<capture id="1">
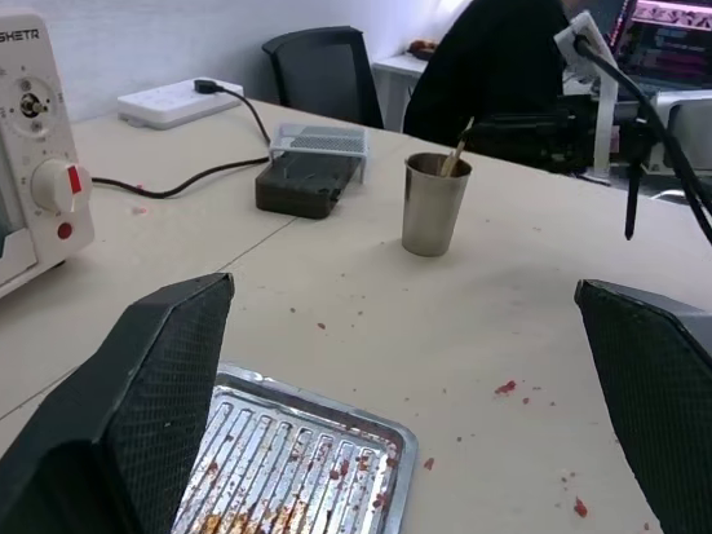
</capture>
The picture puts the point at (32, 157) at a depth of 13.3 inches.
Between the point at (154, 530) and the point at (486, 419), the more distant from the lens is the point at (486, 419).
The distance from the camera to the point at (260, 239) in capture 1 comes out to 19.0 inches.
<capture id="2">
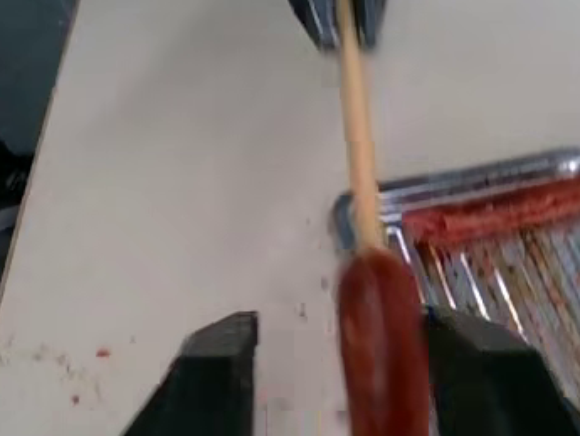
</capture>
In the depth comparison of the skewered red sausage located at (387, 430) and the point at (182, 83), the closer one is the skewered red sausage located at (387, 430).
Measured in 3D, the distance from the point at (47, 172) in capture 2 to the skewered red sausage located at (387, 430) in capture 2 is 11.1 inches.
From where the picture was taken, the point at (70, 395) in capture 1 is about 2.4 inches away.
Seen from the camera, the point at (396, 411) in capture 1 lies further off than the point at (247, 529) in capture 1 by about 2.9 inches.
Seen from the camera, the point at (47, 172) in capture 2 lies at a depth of 13.3 inches.
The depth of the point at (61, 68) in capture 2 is 15.0 inches.
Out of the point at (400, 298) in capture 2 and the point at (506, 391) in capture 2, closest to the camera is the point at (506, 391) in capture 2.
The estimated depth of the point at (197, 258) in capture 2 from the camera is 12.1 inches.
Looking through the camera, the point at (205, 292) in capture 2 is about 11.7 inches away.
